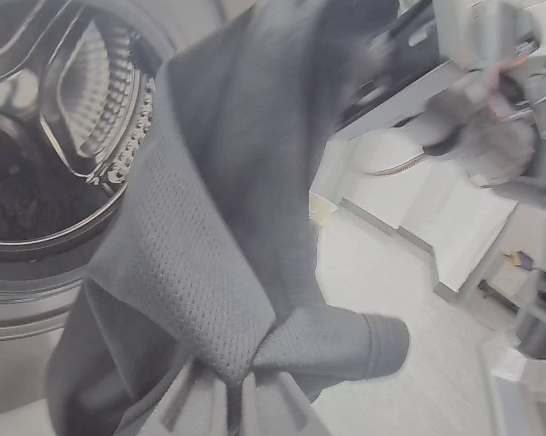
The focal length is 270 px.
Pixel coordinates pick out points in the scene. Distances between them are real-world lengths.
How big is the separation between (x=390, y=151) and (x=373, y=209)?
1.732ft

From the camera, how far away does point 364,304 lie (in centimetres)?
121.2

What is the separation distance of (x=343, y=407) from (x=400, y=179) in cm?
197.4

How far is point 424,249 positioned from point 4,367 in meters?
2.821

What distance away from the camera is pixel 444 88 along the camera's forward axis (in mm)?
103

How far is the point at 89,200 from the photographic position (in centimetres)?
39.6

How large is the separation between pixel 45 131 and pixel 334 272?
4.222 ft

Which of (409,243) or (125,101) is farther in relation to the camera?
(409,243)

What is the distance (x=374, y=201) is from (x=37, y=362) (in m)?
2.445

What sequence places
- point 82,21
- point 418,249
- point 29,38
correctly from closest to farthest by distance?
1. point 29,38
2. point 82,21
3. point 418,249

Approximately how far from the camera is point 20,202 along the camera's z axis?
0.302 m

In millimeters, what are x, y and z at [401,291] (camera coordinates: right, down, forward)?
(747, 429, 1506)

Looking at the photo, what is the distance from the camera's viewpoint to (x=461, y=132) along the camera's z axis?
0.138 metres

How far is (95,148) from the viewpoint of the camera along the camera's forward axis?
1.590ft

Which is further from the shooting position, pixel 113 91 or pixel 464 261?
pixel 464 261

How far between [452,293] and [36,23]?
2248mm

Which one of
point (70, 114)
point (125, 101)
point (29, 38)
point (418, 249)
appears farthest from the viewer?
point (418, 249)

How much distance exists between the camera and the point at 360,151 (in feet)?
7.393

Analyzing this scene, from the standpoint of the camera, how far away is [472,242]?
1.554m

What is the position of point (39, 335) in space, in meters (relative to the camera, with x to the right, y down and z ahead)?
(-0.289, 0.163, 0.256)

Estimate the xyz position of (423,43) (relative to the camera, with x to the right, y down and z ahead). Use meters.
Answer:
(0.071, -0.075, 0.100)

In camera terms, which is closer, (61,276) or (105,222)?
(61,276)

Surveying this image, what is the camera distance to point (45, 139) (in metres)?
0.370
